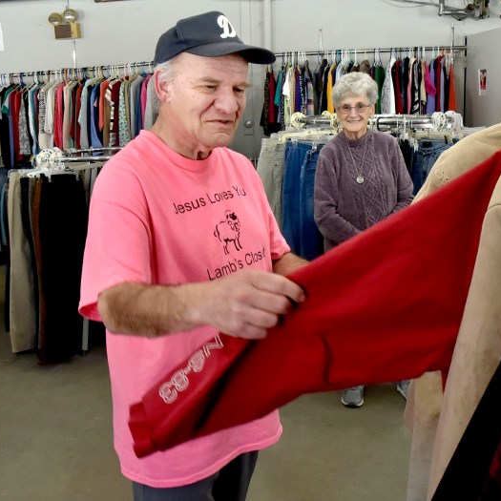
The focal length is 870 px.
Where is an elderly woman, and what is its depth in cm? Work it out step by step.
Location: (357, 178)
Edges: (357, 73), (357, 405)
Apparent span = 405 - 73 = 332 px
Physical span ≈ 133.9 cm
Depth = focal length · physical span / apparent span = 870 · 133.9 / 332 = 350.9 cm
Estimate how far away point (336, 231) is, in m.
3.493
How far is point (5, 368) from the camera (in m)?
4.121
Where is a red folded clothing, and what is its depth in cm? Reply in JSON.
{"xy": [338, 321], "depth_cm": 141.5}
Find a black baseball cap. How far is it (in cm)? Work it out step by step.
Location: (207, 40)
Edges: (160, 36), (274, 54)
Apparent span = √((274 - 160)² + (54 - 36)²) = 115 px
Physical span ≈ 24.9 cm
Depth = focal length · physical span / apparent span = 870 · 24.9 / 115 = 188.4 cm
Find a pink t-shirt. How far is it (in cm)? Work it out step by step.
Location: (174, 248)
Edges: (174, 154), (174, 486)
Apparent span = 486 - 154 = 332 px
Physical span ≈ 72.0 cm
Depth = focal length · physical span / apparent span = 870 · 72.0 / 332 = 188.7 cm
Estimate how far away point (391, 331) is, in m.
1.464
